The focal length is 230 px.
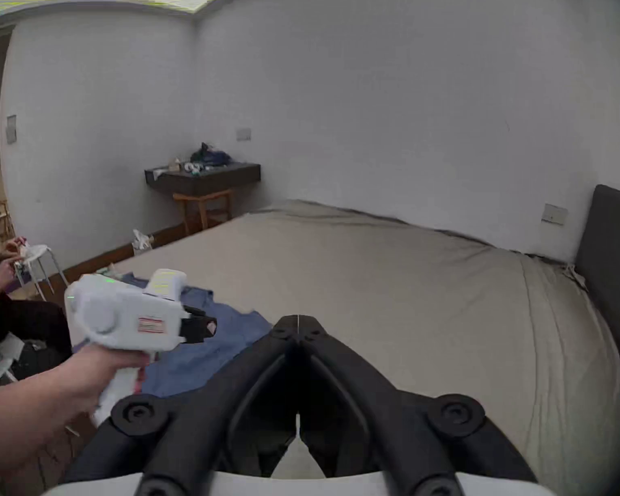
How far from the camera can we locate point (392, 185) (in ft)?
4.040

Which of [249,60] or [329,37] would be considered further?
[249,60]

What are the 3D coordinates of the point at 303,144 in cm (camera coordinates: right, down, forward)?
(-3.9, -66.2, 137.7)

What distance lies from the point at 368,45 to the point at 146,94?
76.95 inches

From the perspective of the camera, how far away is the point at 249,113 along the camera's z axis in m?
1.454

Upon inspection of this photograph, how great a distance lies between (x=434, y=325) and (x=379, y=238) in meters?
0.584

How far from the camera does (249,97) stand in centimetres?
139.7

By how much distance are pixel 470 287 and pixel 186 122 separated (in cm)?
248.8

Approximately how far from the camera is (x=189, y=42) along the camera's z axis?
1387 millimetres

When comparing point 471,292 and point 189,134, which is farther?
point 189,134

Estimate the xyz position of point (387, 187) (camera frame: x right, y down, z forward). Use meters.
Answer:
(0.451, -0.339, 1.251)

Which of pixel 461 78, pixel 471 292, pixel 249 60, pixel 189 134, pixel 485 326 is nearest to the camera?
pixel 485 326

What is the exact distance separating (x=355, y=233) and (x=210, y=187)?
1012 millimetres

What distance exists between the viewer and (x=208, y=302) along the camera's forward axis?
24.79 inches

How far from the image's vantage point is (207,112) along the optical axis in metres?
1.630

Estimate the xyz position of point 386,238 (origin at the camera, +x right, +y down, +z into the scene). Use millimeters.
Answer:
(374, -44, 1098)

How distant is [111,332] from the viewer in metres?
0.151

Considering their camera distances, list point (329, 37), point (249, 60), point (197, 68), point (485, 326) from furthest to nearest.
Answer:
point (197, 68) → point (249, 60) → point (329, 37) → point (485, 326)

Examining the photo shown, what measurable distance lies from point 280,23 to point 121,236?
7.230 ft

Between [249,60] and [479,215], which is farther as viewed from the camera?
[249,60]

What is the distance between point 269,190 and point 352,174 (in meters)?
0.658

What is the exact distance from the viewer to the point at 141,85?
1368 millimetres

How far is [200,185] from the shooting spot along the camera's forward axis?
1.363 m
